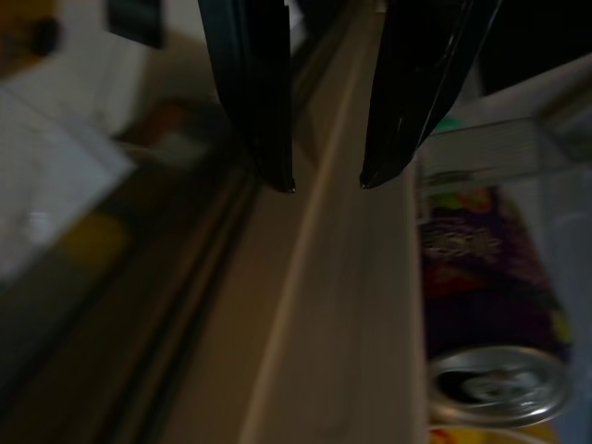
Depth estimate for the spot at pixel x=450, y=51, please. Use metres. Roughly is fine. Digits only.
0.06
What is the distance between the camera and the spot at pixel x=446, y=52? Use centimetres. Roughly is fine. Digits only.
6
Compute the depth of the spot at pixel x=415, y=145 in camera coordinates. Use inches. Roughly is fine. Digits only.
3
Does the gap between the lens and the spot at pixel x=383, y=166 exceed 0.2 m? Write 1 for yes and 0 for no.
0
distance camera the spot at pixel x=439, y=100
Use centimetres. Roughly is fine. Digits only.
7
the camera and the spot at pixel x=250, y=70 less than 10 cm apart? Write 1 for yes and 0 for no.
1
